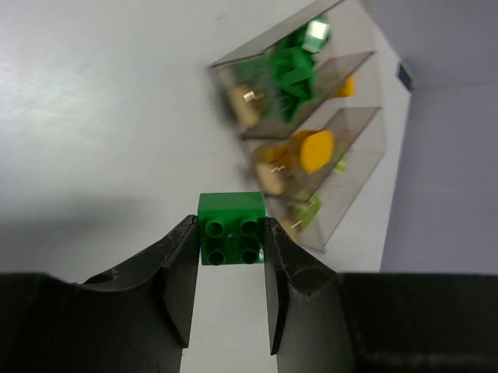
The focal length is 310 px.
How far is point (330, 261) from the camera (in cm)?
52.6
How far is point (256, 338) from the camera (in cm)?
40.1
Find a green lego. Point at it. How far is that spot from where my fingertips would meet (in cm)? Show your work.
Where the fingertips would meet: pixel (232, 223), depth ≈ 14.9 cm
Green lego: pixel (230, 217), depth ≈ 14.0 cm
Forward = object depth − fingertip depth = 14.0 − 14.9 = -0.9 cm
Right of the fingertips ≈ 0.0 cm
Down from the fingertips ≈ -0.4 cm
Total distance = √(forward² + right² + down²) = √((-0.9)² + 0.0² + (-0.4)²) = 1.0 cm
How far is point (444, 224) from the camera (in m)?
0.692
